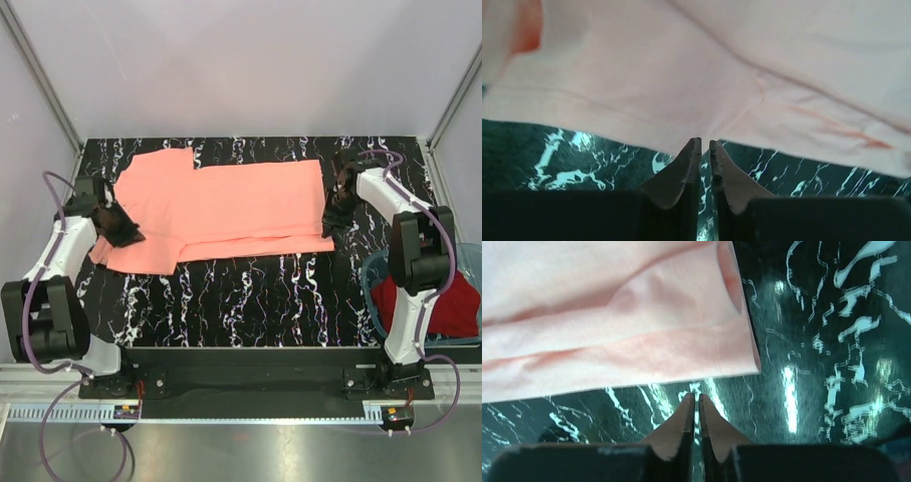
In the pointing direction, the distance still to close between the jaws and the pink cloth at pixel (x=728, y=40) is 123 millimetres.
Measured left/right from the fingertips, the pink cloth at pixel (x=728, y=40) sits 19 millimetres right.
